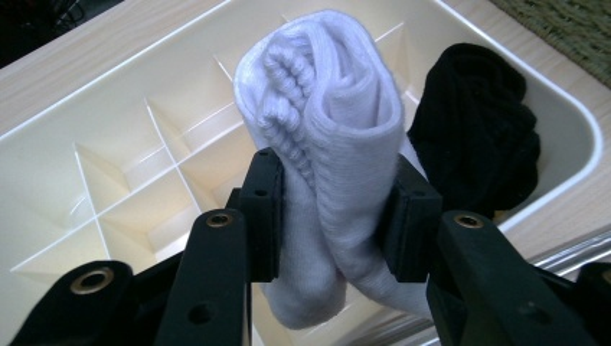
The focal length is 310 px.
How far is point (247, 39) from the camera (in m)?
0.223
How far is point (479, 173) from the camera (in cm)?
13.1
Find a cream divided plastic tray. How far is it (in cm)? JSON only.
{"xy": [128, 160], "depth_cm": 24.7}
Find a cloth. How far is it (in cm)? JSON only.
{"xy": [474, 137], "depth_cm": 13.2}
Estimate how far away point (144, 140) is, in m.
0.241
